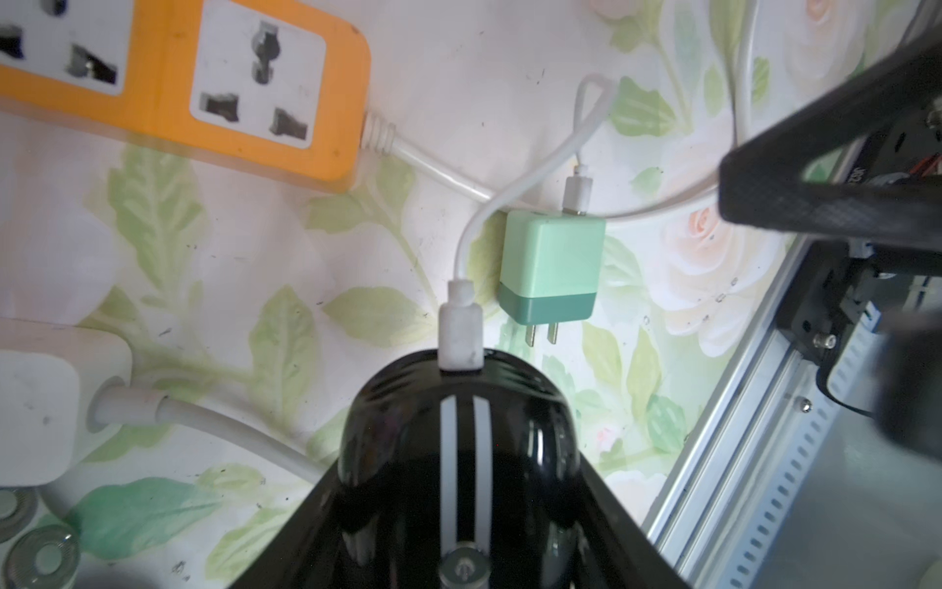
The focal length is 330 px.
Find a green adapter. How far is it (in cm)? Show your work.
Position in the image: (551, 266)
Opposite edges: (543, 323), (557, 213)
Apparent size = sqrt((557 - 543)^2 + (323 - 213)^2) = 111 px
Real size: about 4.6 cm
Depth = focal length * real size / apparent size = 330 * 4.6 / 111 = 13.7 cm
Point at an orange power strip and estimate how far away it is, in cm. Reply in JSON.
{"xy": [227, 82], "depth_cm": 9.9}
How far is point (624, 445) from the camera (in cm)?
20.5
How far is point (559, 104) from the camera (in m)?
0.162
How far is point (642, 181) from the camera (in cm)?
18.3
